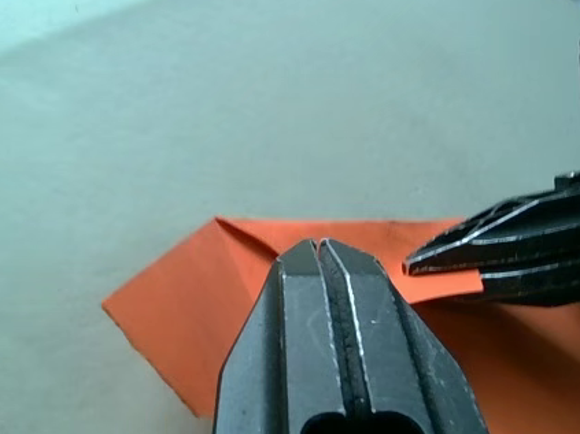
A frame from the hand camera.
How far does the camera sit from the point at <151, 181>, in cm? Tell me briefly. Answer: The camera is separated from the point at <151, 181> by 14.1 centimetres.
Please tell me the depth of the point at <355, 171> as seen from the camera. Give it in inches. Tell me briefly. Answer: The z-distance from the camera to the point at <355, 171> is 7.3 inches.
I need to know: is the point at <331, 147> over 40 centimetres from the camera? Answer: No.
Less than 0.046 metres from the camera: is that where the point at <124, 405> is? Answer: No.
